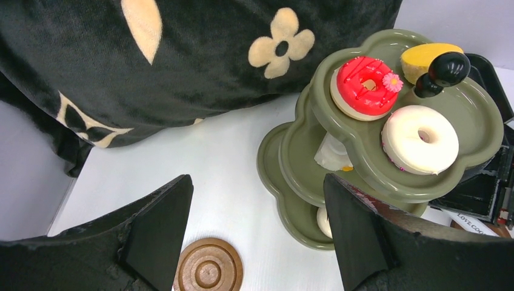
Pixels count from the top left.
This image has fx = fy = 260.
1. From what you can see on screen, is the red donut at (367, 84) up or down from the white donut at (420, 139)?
Up
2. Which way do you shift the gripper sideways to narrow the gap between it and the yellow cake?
Right
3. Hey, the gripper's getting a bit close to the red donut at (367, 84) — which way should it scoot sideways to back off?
Left
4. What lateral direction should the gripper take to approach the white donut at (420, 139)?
Right
